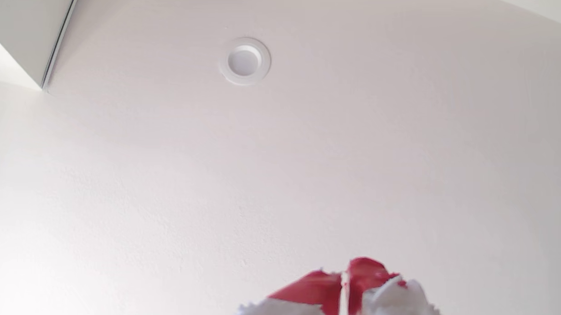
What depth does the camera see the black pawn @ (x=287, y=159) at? No black pawn in view.
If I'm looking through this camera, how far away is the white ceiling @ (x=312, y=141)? 2.03 m.
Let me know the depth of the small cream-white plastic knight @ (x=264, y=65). Not visible.
